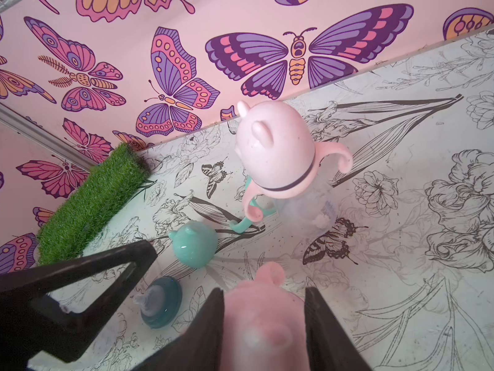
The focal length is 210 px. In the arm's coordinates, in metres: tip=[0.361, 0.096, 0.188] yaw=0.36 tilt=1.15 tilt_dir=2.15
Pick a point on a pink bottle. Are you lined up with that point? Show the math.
Pink bottle: at (264, 336)
Where the gripper would land if lowered straight down: (280, 307)
Error right in the image ≈ -0.002 m
Error up in the image ≈ -0.013 m
Image right, in the arm's axes = (cos(yaw), sin(yaw)) = (cos(0.36), sin(0.36)) = (0.936, 0.352)
Image up, in the arm's axes = (-sin(yaw), cos(yaw)) = (-0.352, 0.936)
Move = error right · image right + error up · image up = -0.002 · (0.936, 0.352) + (-0.013) · (-0.352, 0.936) = (0.003, -0.013) m
Goal = tip + move = (0.361, 0.096) + (0.003, -0.013) = (0.364, 0.083) m
Distance to move = √(0.003² + (-0.013)²) = 0.013 m
Lined up (within 0.02 m)? 0.013 < 0.02, so yes
